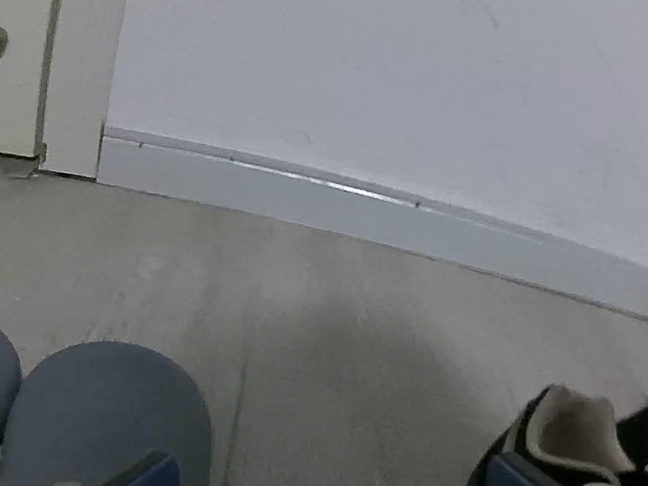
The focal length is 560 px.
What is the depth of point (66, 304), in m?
0.35
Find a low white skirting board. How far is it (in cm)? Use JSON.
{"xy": [136, 160], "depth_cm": 50.8}
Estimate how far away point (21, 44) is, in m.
0.44
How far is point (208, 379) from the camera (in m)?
0.33
